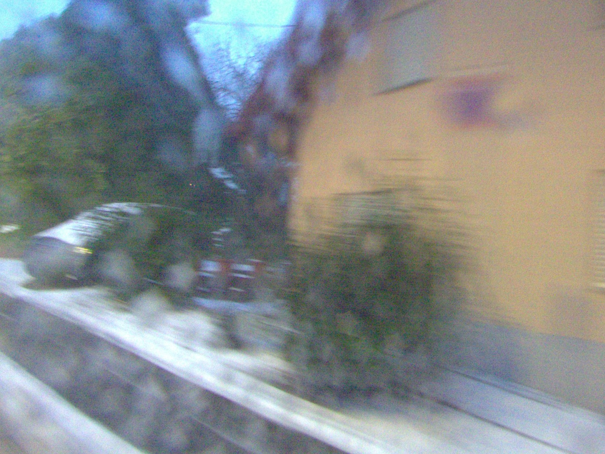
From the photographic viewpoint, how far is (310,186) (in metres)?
6.96

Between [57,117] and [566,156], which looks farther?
[57,117]

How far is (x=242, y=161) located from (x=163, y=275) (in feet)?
29.0

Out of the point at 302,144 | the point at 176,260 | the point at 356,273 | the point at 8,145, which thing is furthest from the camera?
the point at 8,145

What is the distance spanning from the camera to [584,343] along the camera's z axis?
3770mm

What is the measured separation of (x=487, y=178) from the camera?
15.4ft

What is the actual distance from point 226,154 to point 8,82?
6847 millimetres

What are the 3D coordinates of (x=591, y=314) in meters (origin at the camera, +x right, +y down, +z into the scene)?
(3.06, 0.89, 3.78)

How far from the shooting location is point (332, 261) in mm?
3080

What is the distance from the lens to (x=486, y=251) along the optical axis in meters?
4.61

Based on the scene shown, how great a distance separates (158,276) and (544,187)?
542 cm

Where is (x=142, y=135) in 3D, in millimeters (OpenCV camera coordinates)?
(-4589, -2535, 11052)

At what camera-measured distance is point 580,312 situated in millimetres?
3840

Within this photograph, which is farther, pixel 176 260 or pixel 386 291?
pixel 176 260

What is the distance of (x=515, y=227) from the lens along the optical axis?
4.40 m

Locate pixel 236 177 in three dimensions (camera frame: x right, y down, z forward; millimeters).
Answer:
(-2343, -1685, 13434)

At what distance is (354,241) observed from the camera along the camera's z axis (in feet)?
11.2

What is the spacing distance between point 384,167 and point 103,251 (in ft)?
14.5

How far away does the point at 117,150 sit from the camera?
34.4 ft

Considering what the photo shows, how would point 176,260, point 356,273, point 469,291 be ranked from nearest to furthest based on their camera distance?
point 469,291
point 356,273
point 176,260

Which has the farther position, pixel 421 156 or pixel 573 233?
pixel 421 156

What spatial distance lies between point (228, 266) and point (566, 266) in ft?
21.9

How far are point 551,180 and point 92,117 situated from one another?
35.5 feet
